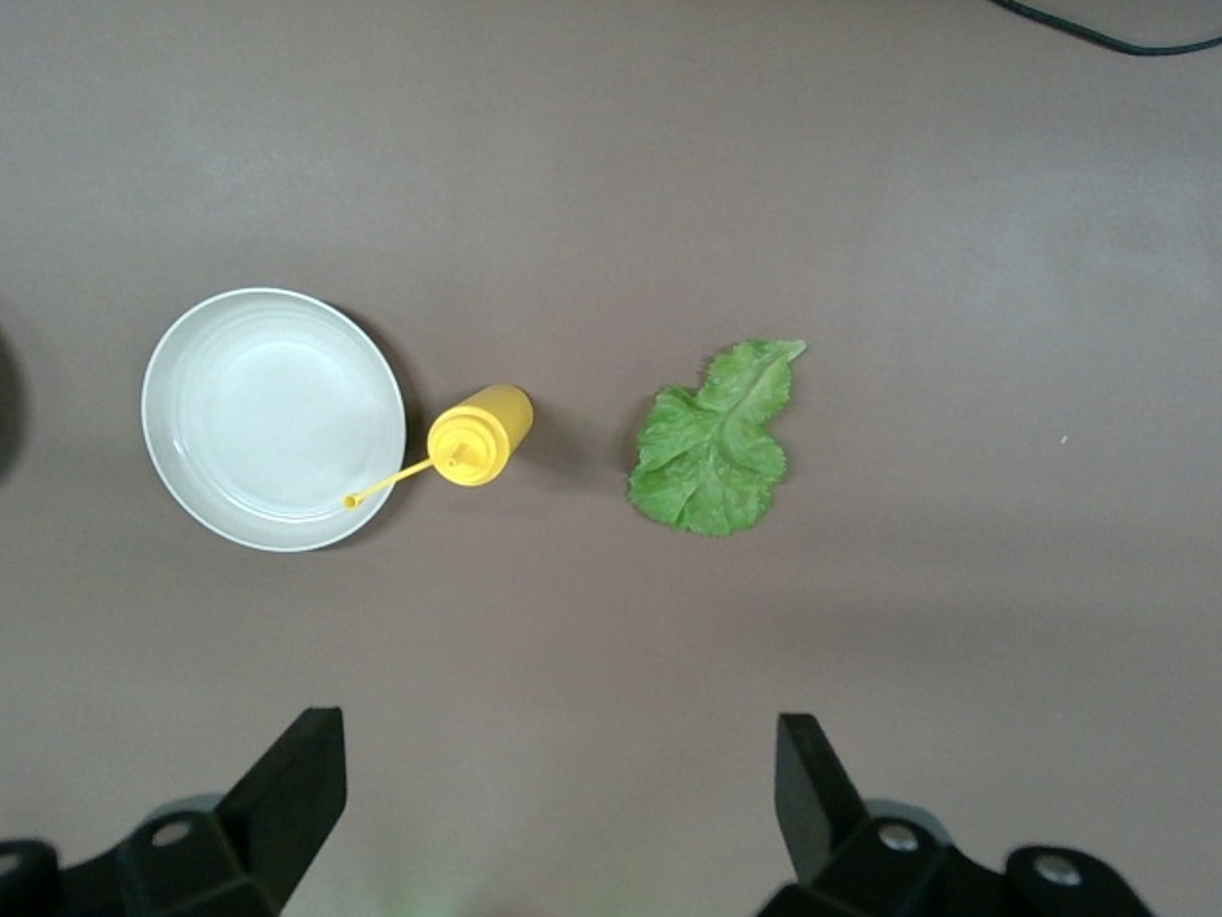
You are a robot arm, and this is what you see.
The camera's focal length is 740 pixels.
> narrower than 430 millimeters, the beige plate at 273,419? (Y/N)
Y
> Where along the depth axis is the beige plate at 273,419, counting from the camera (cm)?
The depth is 56.7 centimeters.
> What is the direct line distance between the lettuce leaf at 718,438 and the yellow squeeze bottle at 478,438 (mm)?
Best guess: 207 millimeters.
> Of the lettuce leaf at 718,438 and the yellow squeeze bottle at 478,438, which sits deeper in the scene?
That's the lettuce leaf.
